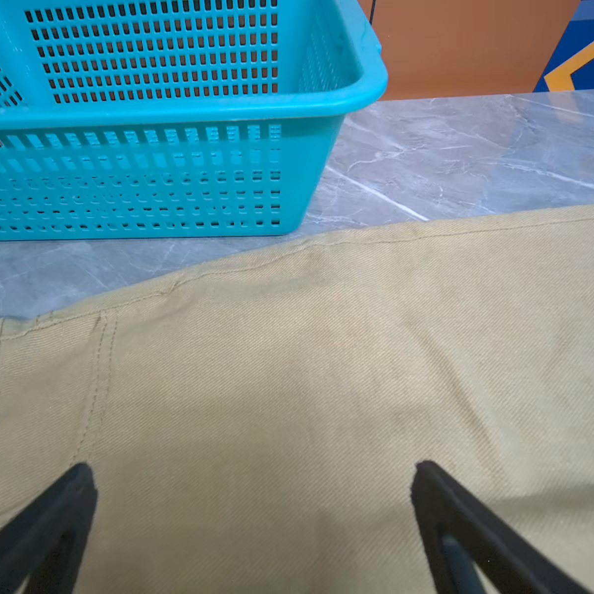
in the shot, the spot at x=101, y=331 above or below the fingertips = Above.
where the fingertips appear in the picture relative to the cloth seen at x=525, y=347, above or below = Below.
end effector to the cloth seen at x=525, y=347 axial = 9 cm.
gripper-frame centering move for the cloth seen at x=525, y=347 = 15 cm right, 2 cm down.
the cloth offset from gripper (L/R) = 15 cm right.
